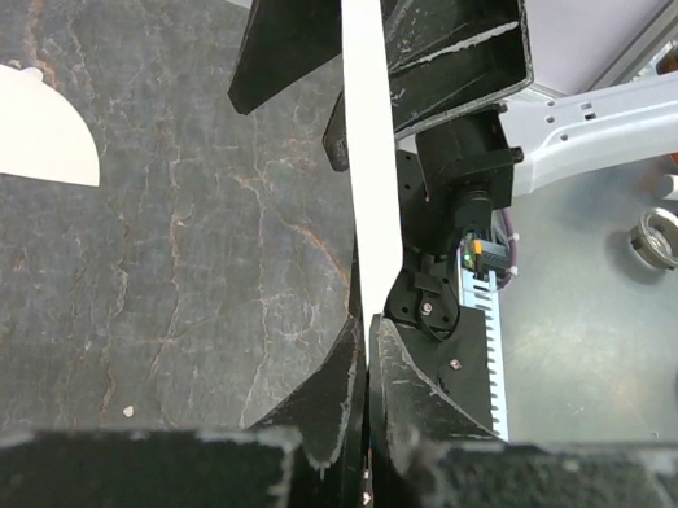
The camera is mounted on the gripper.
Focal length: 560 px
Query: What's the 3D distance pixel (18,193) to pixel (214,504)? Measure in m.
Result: about 0.478 meters
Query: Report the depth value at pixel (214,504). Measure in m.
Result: about 0.031 meters
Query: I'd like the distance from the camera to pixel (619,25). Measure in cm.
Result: about 67.0 centimeters
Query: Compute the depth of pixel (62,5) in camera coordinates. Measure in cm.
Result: about 55.1 centimeters
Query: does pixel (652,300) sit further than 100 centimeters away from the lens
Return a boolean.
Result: false
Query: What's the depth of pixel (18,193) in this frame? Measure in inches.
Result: about 17.4 inches
